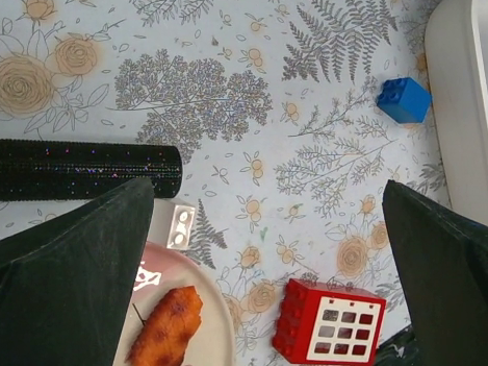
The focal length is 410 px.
[request] Which direction should a lid resting on the blue block at (403,99) be shifted in the image to cover the red block at (329,324) instead, right or left? Return JSON.
[reply] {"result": "left"}
[request] Would pulling the blue block at (403,99) toward the red block at (329,324) mean dragging it to the left in the image? Return JSON.
[reply] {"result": "yes"}
